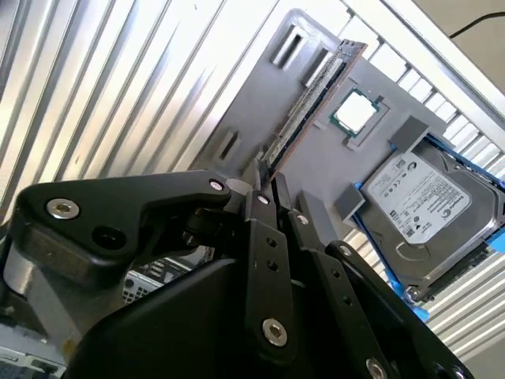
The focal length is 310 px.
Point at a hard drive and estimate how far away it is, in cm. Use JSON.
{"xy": [430, 213], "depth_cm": 25.7}
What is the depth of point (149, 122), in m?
0.324
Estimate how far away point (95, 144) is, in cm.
33.4
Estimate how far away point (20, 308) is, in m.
0.072
